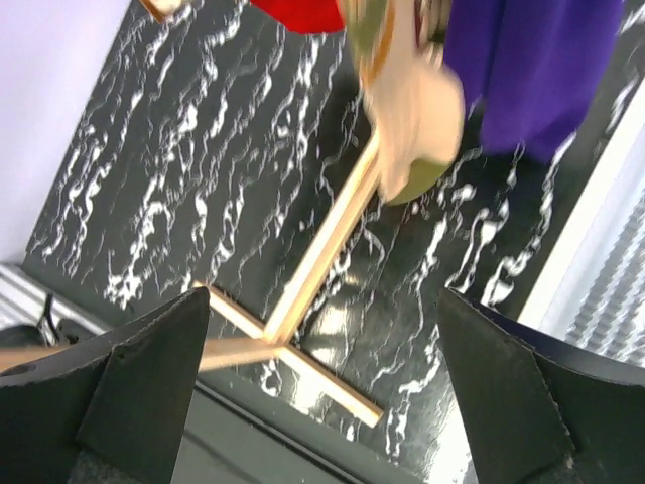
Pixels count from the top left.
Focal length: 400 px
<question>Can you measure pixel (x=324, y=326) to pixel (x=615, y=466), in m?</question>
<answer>0.395</answer>
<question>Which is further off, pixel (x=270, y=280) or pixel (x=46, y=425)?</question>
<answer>pixel (x=270, y=280)</answer>
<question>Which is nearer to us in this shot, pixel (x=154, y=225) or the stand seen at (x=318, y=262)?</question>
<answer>stand seen at (x=318, y=262)</answer>
